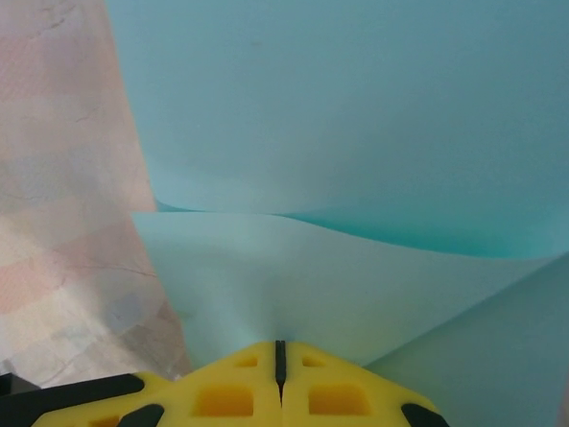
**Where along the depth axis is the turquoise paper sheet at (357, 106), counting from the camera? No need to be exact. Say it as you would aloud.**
six centimetres

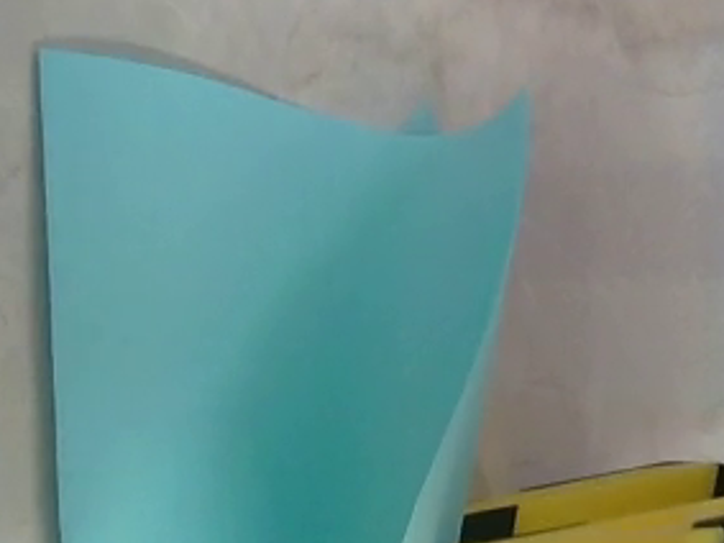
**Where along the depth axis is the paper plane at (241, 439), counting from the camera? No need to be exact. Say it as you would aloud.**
fourteen centimetres

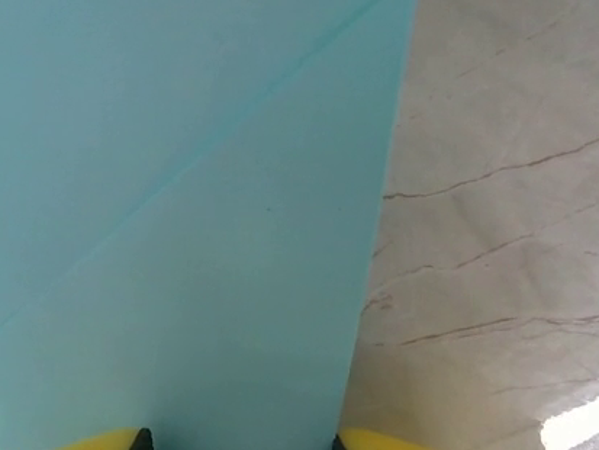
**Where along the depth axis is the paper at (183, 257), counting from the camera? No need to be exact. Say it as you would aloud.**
ten centimetres

